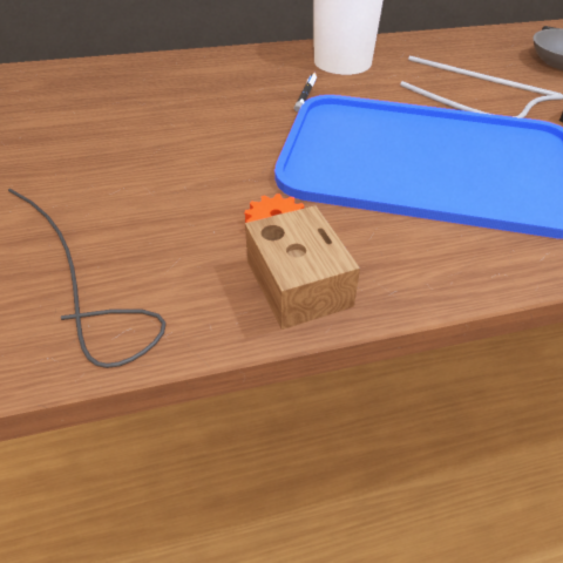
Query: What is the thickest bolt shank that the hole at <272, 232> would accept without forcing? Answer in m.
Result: 0.017 meters
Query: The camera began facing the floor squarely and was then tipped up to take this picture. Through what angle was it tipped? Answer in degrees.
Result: 43°
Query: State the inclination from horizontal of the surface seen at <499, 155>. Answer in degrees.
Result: 0°
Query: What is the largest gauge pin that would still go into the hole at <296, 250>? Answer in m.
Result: 0.014 meters
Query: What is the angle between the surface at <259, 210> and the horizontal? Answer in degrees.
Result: 1°
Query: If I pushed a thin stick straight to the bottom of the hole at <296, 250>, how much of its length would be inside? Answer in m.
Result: 0.006 meters
